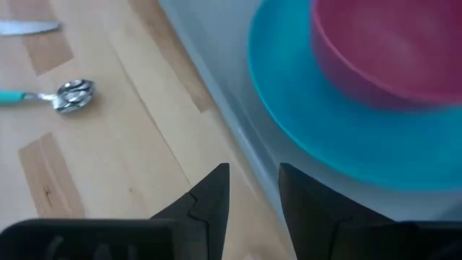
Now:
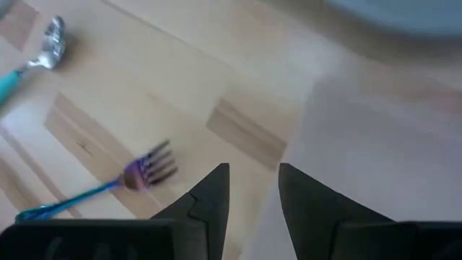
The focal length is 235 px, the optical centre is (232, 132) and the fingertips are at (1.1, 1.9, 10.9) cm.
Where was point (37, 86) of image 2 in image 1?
[34, 114]
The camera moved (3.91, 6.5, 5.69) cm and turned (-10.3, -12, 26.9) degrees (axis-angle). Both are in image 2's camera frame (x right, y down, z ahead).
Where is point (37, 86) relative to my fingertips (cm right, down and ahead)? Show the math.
In image 1: (34, 114)
Lens distortion: small
With the camera's turn undone = (34, 114) rotated by (10.3, 12, -26.9) degrees = (108, 147)
Disparity in x = 108 − 37 = 71 px
Pixels from centre = 108 − 232 = -124 px
Depth = (focal length × move right − pixels from centre × move ahead) / disparity = (235 × 3.91 − (-124) × 5.69) / 71 = (918.85 − (-705.56)) / 71 = 1624.41 / 71 = 22.9 cm
Right of the camera ≈ -19.2 cm
Down from the camera ≈ -4.5 cm
From the fingertips = (right, down, depth) − fingertips = (-19.2, -4.5, 22.9) − (1.1, 1.9, 10.9) = (-20.3, -6.4, 12.0) cm
Between the fingers? no
